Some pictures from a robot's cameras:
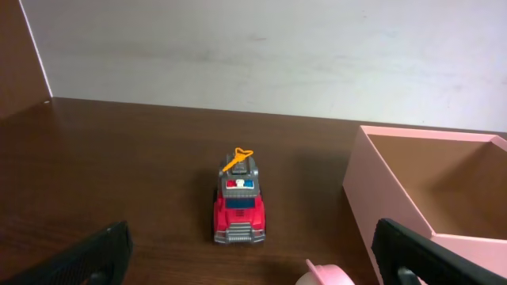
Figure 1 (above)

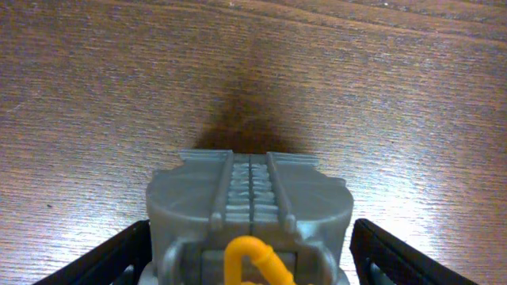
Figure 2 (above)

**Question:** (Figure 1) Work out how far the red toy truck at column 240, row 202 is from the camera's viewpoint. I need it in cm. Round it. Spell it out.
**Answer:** twenty-eight centimetres

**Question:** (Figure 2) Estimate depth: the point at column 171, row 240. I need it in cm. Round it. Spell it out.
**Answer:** six centimetres

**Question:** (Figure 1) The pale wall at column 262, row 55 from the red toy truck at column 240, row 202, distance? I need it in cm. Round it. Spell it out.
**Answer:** thirty-nine centimetres

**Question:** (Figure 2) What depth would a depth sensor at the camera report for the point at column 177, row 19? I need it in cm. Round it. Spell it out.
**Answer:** ten centimetres

